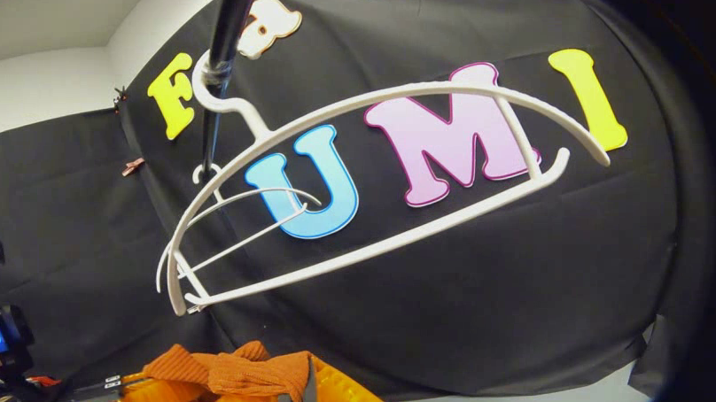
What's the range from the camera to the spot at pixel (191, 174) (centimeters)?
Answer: 85.2
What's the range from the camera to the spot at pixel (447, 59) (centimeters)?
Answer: 58.5
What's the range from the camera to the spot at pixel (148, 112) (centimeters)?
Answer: 83.5
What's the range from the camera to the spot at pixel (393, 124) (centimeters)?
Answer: 66.6
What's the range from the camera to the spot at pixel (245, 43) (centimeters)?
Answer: 69.4
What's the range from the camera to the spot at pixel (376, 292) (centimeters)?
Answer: 79.3
